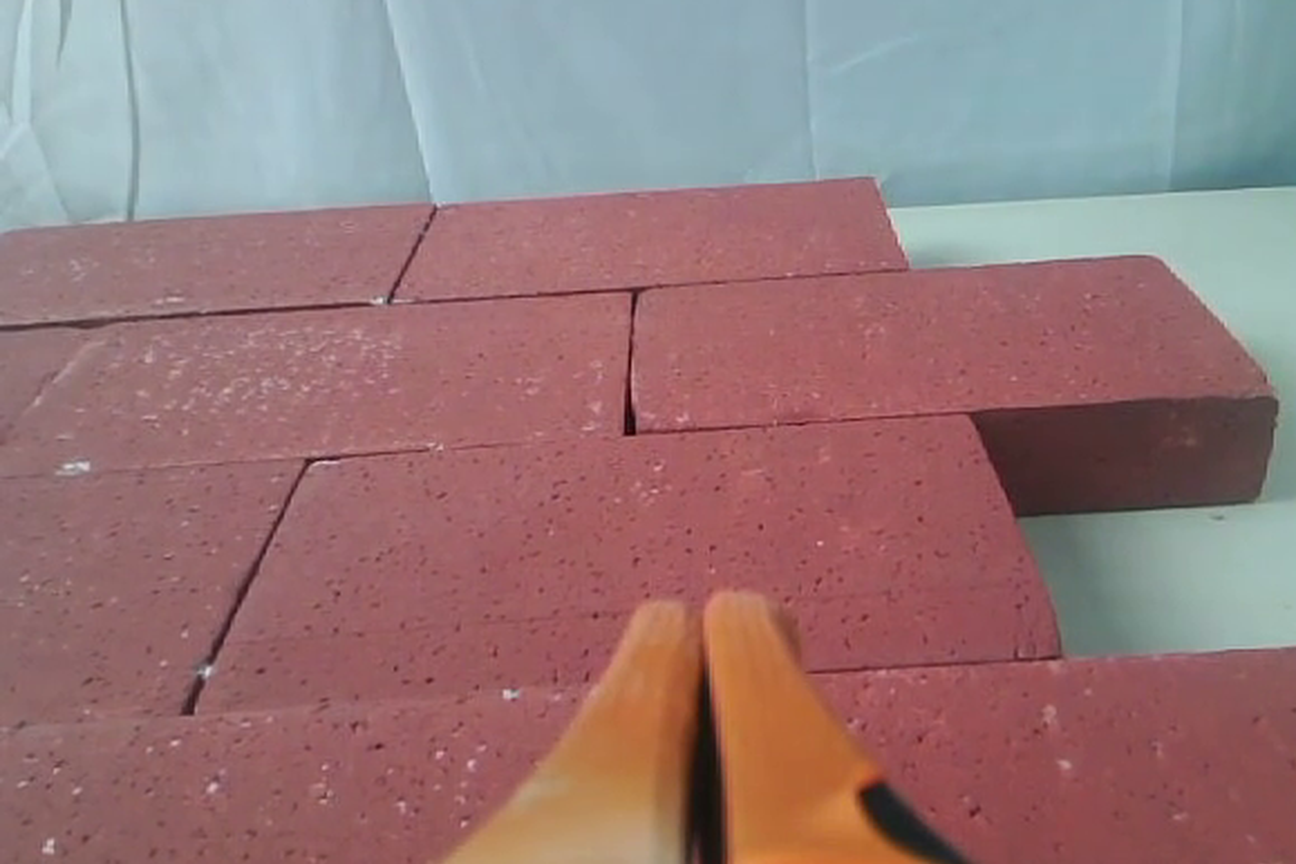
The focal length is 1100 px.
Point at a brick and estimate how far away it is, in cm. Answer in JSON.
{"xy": [1106, 388], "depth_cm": 40.1}
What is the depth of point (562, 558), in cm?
33.9
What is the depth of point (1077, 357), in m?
0.421
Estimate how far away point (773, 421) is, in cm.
39.6
